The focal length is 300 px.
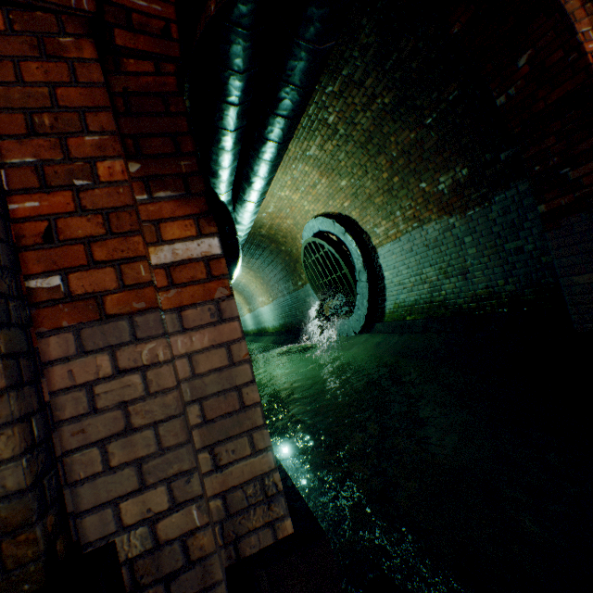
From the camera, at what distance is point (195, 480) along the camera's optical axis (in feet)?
3.29

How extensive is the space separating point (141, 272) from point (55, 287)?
0.83 ft

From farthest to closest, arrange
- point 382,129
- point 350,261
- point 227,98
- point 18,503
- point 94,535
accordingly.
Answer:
point 350,261 → point 382,129 → point 227,98 → point 94,535 → point 18,503

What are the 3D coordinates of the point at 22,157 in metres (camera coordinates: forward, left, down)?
(0.97, 0.90, -0.45)

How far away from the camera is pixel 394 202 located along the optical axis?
5668 mm

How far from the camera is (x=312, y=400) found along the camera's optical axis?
4.83 metres

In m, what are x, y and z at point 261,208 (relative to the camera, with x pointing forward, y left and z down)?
(8.91, 1.04, -2.66)

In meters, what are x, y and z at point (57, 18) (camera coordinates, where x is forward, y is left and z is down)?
(1.06, 0.85, -0.99)

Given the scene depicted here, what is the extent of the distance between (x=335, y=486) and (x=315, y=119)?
5.49 meters

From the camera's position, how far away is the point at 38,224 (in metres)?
0.96

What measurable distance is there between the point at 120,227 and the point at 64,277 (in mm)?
239

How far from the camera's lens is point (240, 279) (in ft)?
61.9

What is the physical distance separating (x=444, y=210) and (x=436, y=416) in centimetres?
320

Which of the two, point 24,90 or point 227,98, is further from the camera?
point 227,98

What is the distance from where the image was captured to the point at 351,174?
6.13 m

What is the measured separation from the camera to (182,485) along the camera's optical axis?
39.0 inches

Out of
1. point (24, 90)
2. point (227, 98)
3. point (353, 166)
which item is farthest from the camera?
point (353, 166)

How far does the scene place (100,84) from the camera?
1076 millimetres

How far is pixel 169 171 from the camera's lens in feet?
4.15

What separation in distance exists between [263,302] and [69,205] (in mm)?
17156

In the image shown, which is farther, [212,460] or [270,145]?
[270,145]

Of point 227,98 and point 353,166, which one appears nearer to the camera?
point 227,98

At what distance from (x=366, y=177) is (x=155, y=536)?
6.16 meters
